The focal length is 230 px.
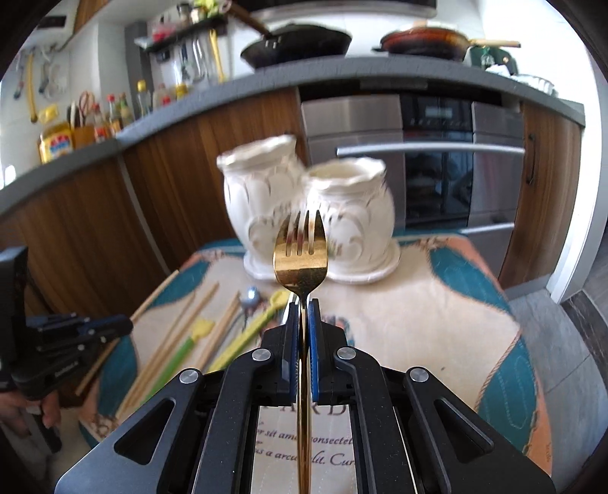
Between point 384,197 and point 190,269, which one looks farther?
point 190,269

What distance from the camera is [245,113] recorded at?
402 mm

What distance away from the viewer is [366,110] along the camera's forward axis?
392 mm

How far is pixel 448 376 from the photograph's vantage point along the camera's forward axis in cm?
13.3

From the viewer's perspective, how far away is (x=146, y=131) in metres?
0.39

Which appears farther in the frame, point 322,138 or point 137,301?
point 137,301

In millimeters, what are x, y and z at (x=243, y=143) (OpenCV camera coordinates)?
(-126, -222, 437)

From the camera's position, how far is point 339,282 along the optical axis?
0.26 meters

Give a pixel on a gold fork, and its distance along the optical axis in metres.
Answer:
(301,262), 0.130 metres

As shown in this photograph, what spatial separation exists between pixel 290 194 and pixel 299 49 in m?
0.56

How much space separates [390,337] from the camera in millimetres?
181

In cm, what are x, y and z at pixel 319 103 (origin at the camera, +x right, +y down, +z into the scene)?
(2.8, -28.7, 39.1)

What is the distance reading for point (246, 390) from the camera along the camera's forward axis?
60 millimetres

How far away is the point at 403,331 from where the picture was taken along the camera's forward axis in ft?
0.60

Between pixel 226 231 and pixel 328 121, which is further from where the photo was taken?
pixel 226 231

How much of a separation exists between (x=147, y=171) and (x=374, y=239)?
1.827ft

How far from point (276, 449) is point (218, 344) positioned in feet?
0.39

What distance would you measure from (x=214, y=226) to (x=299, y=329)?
1.655ft
